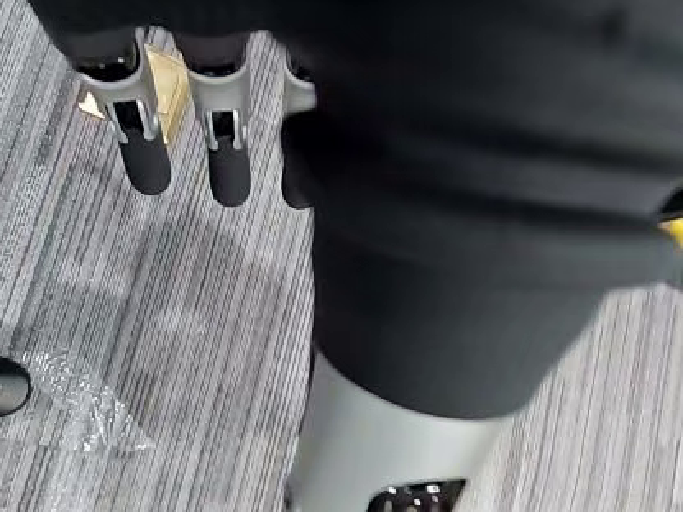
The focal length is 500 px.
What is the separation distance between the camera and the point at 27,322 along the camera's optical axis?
535 mm

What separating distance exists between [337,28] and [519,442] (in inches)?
32.96

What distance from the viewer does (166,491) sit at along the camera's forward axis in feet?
1.856

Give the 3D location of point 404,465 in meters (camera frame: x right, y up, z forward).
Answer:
(0.011, -0.036, 0.083)

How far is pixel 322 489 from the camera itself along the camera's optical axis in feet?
0.304

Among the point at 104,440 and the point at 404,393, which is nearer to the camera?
the point at 404,393

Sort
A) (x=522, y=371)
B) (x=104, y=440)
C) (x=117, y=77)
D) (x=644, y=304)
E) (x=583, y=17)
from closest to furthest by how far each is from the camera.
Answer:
(x=583, y=17)
(x=522, y=371)
(x=117, y=77)
(x=104, y=440)
(x=644, y=304)

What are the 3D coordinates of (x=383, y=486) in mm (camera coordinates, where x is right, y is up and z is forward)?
(8, -42, 86)

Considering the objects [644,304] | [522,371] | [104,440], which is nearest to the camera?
[522,371]

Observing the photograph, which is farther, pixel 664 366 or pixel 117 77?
pixel 664 366

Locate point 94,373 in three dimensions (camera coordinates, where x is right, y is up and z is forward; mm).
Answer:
(-294, -139, 553)

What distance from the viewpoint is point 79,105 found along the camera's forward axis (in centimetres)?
62.2

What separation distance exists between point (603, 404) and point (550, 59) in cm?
97.8

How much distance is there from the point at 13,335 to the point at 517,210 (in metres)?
0.621

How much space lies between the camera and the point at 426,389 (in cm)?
7.4

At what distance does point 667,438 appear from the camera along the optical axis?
970mm

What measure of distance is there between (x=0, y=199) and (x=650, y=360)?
109.1 cm

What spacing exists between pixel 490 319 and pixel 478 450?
34 millimetres

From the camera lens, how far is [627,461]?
0.900 metres

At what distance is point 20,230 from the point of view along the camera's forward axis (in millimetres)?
554

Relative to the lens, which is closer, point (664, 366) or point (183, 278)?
point (183, 278)

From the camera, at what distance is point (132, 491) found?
1.807ft

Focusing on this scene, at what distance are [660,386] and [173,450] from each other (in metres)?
0.905
